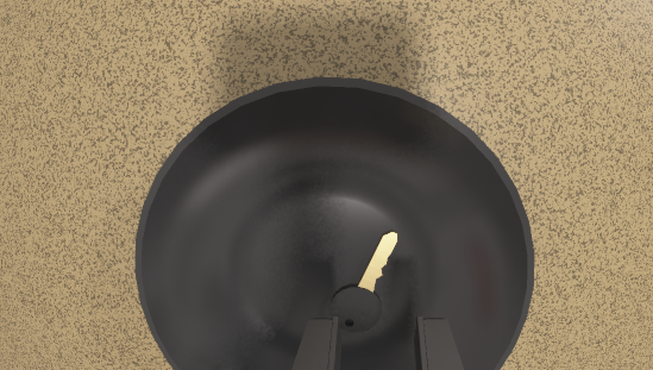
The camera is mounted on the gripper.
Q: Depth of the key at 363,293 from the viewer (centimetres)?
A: ~15.2 cm
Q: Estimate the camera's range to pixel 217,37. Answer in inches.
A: ~5.8 in
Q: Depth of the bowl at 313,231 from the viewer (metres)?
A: ~0.153 m
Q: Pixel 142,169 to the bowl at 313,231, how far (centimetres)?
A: ~8.4 cm
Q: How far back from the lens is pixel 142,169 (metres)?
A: ~0.158 m
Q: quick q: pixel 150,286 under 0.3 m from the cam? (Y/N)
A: Y
